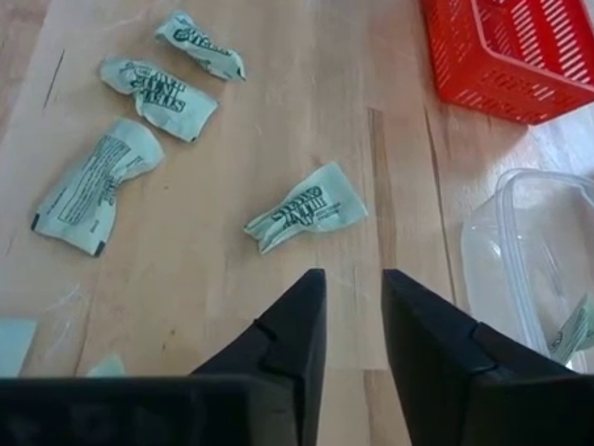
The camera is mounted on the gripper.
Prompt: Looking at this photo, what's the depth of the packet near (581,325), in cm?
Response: 22.3 cm

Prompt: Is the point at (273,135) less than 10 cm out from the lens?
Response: no

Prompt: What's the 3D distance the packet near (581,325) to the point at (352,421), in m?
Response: 0.139 m

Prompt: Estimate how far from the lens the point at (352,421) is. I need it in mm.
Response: 186 mm

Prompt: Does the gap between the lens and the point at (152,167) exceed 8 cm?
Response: yes

